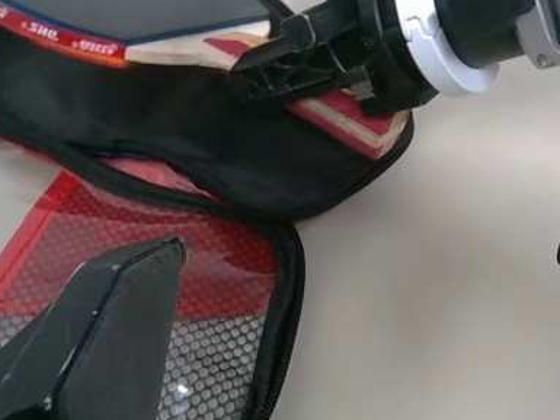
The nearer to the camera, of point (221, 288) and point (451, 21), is point (451, 21).
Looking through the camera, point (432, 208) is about 250 mm away.
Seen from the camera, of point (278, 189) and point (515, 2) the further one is point (278, 189).
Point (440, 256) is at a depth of 233 mm.
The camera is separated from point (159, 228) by 245 mm.
